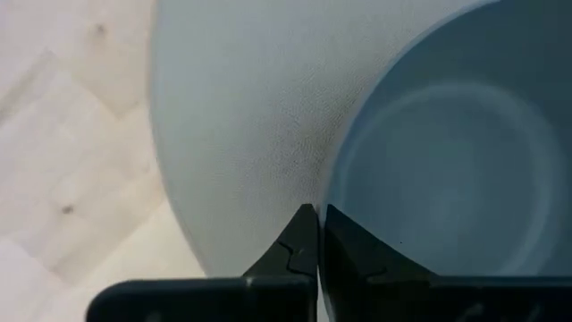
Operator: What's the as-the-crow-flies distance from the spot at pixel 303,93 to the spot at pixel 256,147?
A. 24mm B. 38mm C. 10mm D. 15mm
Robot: B.
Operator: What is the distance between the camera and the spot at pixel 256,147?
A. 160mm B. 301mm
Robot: A.
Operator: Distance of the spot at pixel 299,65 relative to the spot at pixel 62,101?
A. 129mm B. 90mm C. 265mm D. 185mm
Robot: A.
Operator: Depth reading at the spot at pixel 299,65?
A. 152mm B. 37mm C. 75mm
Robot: A.
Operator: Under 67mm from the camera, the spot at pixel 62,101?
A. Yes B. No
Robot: B.
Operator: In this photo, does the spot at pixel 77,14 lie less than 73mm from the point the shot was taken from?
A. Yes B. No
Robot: B.
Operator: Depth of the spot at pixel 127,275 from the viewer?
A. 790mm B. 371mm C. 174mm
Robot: C.
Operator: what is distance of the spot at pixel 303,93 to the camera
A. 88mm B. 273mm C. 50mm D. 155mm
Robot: D.
